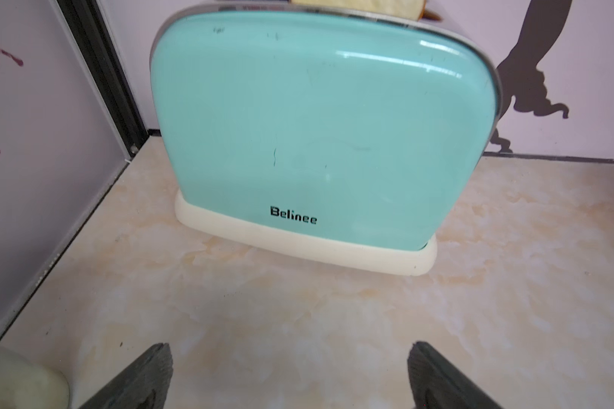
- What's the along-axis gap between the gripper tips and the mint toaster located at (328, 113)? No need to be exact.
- 11 centimetres from the fingertips.
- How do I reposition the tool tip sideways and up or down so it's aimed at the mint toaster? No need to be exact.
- The move is 3 centimetres to the right and 7 centimetres up.
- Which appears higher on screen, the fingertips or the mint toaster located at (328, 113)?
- The mint toaster located at (328, 113) is higher in the frame.
